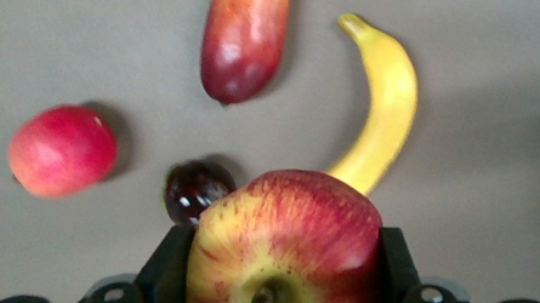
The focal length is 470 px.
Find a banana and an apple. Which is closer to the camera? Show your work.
Banana: pixel (390, 72), depth ≈ 37.4 cm
Apple: pixel (282, 269), depth ≈ 13.5 cm
Compare the depths: 13.5 < 37.4
Closer: apple
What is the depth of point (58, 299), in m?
0.449
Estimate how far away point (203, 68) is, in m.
0.372
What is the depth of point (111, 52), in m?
0.422
